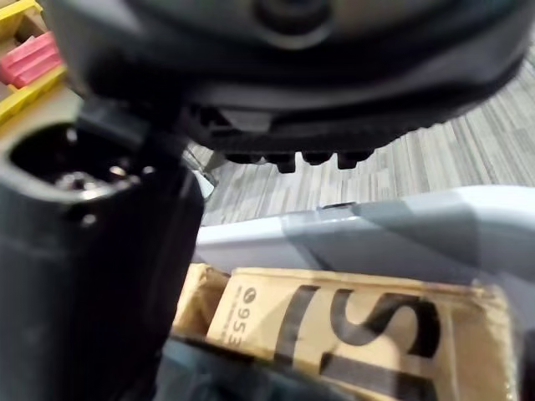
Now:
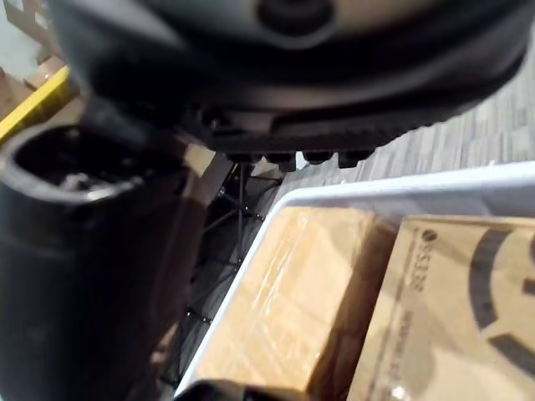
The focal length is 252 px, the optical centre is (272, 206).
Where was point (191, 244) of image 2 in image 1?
on the gripper
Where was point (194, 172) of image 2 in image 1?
on the gripper
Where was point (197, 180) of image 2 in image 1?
on the gripper
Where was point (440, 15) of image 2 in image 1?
on the gripper
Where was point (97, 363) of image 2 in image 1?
on the gripper
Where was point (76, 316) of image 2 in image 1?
on the gripper
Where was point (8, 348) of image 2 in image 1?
on the gripper
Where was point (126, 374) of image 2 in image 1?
on the gripper
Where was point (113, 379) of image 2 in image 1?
on the gripper
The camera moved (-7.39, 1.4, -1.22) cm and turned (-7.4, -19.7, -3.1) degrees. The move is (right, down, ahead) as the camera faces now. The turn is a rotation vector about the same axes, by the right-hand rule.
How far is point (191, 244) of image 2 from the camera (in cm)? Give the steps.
Same point in image 1: it moves with the camera, so can't triangulate
Estimated depth ~ 7.1 cm
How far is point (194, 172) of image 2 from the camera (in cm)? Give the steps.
Same point in image 1: it moves with the camera, so can't triangulate
Estimated depth ~ 6.4 cm
